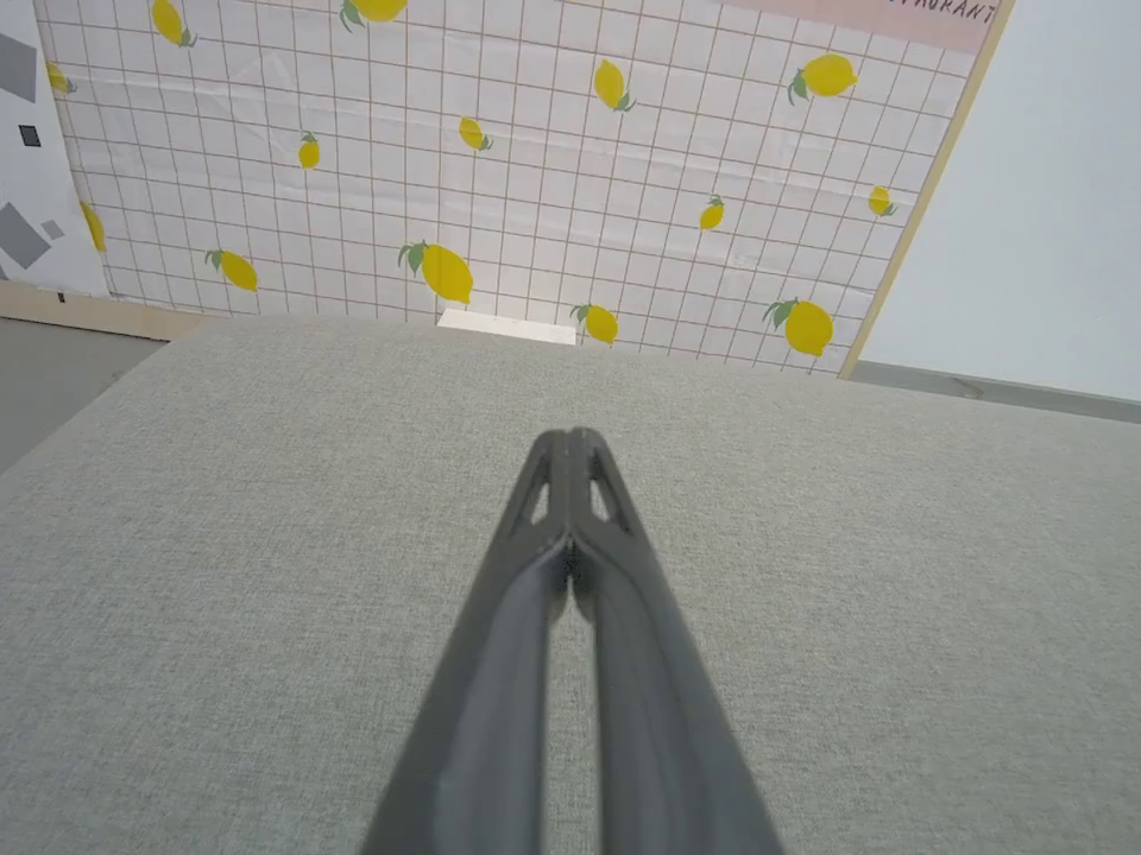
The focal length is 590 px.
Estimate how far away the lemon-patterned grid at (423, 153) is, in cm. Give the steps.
Physical size ≈ 127.0 cm
Edge pixels: (62, 118), (915, 202)
Apparent size = √((915 - 62)² + (202 - 118)²) = 857 px
Depth = focal length · physical size / apparent size = 590 · 127.0 / 857 = 87.4 cm
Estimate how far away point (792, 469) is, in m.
0.334
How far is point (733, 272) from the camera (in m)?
0.919
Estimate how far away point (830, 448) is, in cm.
36.0
